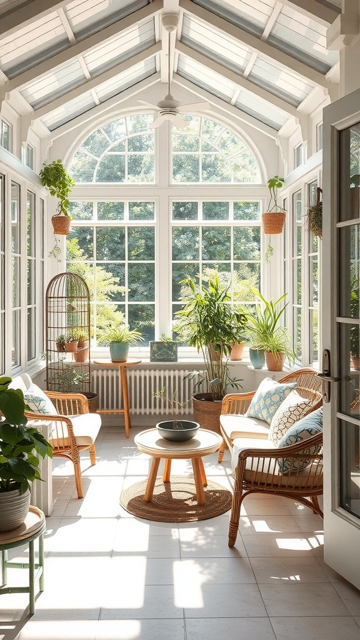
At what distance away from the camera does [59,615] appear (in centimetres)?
270

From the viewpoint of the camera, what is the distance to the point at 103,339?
6527 millimetres

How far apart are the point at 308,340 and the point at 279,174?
2.38 metres

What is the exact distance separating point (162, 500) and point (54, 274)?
140 inches

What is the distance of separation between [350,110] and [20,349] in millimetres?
4036

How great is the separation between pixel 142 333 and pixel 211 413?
1.55 meters

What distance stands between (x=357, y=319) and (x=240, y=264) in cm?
414

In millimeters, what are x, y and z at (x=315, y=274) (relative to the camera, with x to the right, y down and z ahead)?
(1341, -455, 5496)

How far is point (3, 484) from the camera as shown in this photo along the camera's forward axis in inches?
103

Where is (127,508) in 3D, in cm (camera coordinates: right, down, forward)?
(-39, 140, 412)

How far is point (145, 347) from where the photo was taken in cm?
704

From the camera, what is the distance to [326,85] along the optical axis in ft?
15.6

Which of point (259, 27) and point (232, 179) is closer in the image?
point (259, 27)

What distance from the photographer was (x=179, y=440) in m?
4.25

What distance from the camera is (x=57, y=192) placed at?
20.9 feet

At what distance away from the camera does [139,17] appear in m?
5.17

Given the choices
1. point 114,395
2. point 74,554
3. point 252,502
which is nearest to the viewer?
point 74,554

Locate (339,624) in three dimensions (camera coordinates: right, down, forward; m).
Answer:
(0.76, 1.44, 2.63)

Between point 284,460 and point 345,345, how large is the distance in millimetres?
905

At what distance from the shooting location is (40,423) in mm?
4055

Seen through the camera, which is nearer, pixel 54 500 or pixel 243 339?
pixel 54 500

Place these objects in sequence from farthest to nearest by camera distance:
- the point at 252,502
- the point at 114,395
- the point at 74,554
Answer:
1. the point at 114,395
2. the point at 252,502
3. the point at 74,554

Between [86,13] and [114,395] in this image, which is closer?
[86,13]
